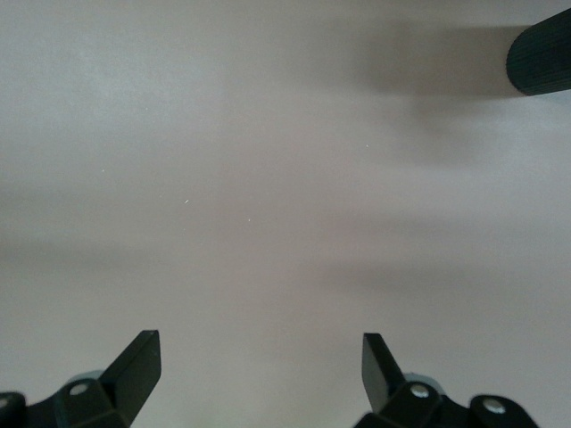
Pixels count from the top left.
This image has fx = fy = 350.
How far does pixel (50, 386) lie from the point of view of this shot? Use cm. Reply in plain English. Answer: 59 centimetres, roughly.
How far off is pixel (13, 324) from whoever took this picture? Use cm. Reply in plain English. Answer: Approximately 56 centimetres.
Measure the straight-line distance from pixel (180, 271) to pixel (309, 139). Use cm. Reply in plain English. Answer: Estimated: 29 centimetres.
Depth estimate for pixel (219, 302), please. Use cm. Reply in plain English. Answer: About 56 centimetres from the camera.
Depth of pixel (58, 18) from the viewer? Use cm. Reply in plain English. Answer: Close to 47 centimetres.
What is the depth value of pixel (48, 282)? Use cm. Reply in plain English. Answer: 55 centimetres, roughly.
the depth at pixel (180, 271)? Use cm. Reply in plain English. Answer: It's 55 centimetres away.
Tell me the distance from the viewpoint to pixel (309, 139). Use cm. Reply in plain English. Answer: 51 centimetres, roughly.
